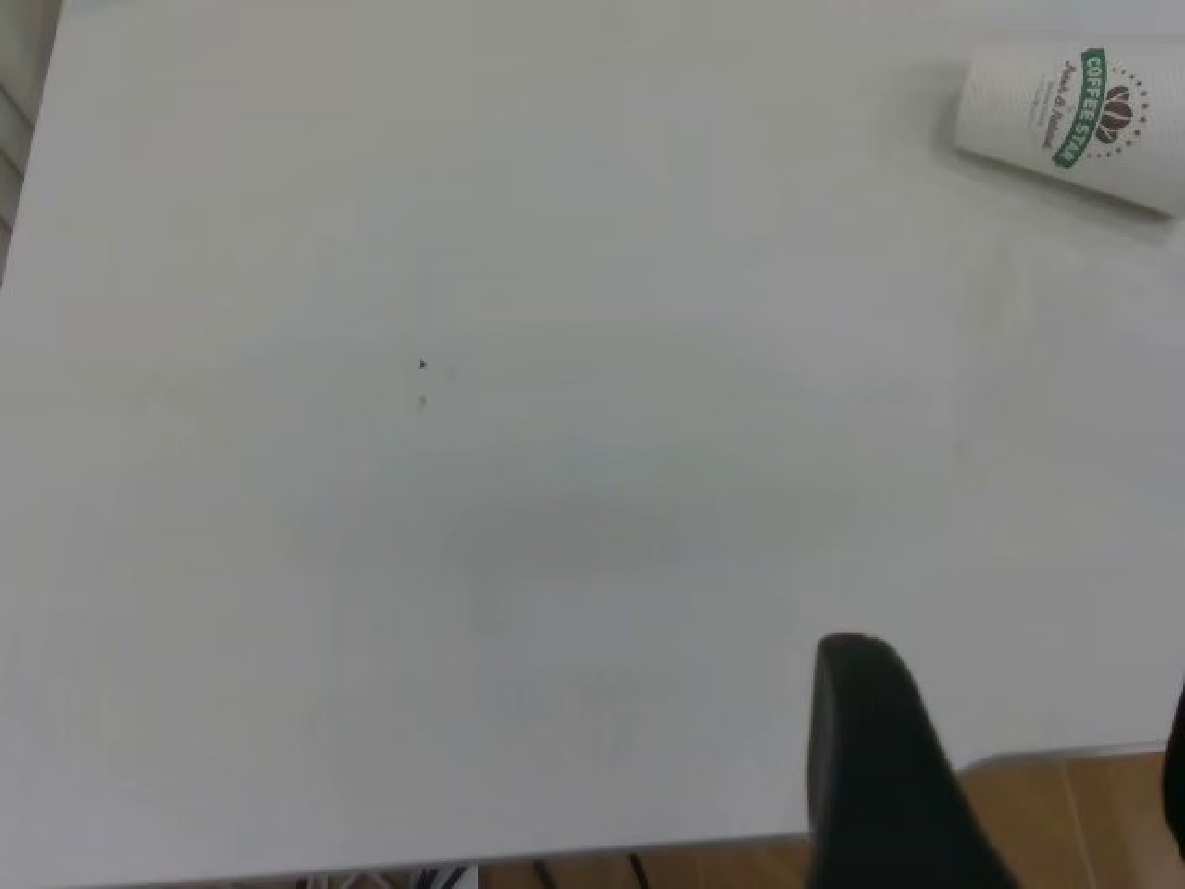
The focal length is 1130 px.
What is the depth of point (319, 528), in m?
0.51
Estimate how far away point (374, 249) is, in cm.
58.1
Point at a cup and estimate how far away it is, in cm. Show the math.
Position in the image: (1087, 112)
Edge pixels: (1070, 43), (1070, 180)
Apparent size = 180 - 43 = 137 px
True size ≈ 6.3 cm
Depth = focal length · true size / apparent size = 1130 · 6.3 / 137 = 52.0 cm
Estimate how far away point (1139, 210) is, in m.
0.58
